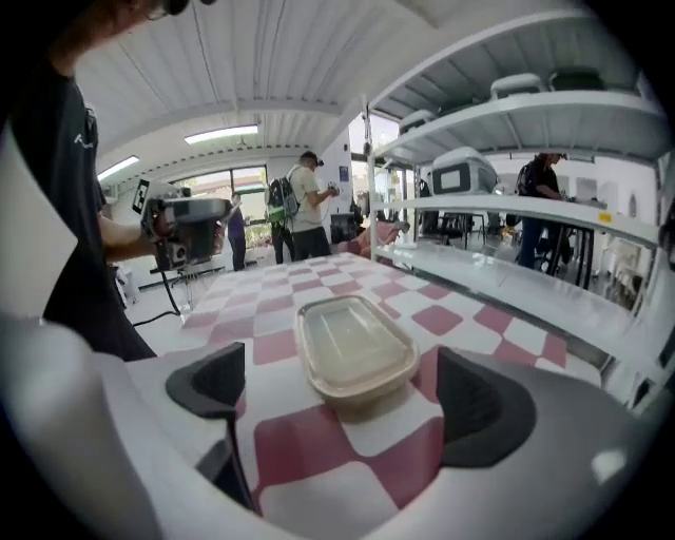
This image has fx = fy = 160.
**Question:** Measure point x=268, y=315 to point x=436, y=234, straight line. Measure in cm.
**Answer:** From point x=268, y=315 to point x=436, y=234 it is 218.4cm.

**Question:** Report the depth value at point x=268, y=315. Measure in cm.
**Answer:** The distance from the camera to point x=268, y=315 is 31.1cm.

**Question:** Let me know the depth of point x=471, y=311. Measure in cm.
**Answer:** The camera sees point x=471, y=311 at a depth of 25.0cm.

